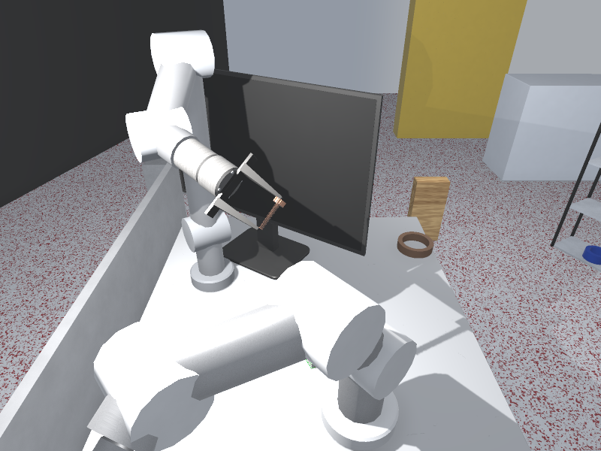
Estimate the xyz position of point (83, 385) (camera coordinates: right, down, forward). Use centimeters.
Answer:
(-36.6, 26.9, 67.8)

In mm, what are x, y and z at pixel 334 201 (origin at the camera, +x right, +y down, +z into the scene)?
(78, -56, 923)

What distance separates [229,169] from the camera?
0.635 meters

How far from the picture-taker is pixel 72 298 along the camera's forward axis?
192.8 centimetres

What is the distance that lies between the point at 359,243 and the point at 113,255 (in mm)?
527

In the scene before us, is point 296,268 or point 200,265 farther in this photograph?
point 200,265

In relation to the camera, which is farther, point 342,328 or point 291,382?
point 291,382

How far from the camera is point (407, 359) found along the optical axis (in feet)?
2.029

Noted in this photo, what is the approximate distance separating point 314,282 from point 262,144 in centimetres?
55.5

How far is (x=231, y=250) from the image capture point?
3.741ft

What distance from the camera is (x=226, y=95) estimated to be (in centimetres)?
95.6

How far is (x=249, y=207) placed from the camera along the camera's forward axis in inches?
43.01

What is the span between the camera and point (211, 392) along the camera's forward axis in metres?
0.471

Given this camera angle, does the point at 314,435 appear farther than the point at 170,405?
Yes

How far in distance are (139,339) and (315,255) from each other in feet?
2.297

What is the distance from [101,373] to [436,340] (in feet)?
2.200

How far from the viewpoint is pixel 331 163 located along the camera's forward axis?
2.888 feet
